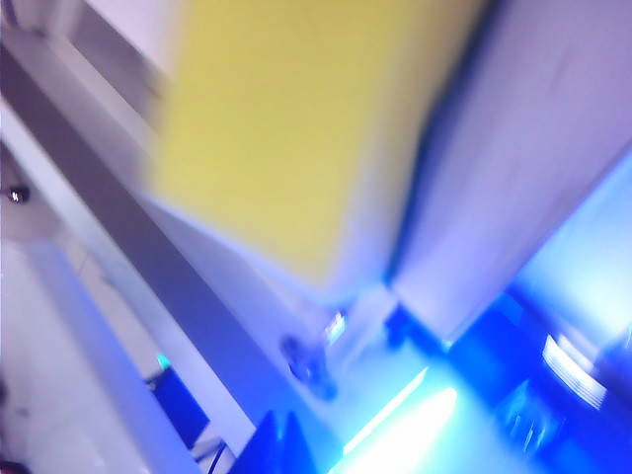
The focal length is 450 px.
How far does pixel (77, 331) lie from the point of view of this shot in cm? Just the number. 22.1
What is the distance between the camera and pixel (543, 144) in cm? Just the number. 9.5
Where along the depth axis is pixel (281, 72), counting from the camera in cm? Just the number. 8.9
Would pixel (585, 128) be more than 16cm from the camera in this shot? nope
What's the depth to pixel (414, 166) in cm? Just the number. 10.5
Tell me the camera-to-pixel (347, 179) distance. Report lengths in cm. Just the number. 8.8
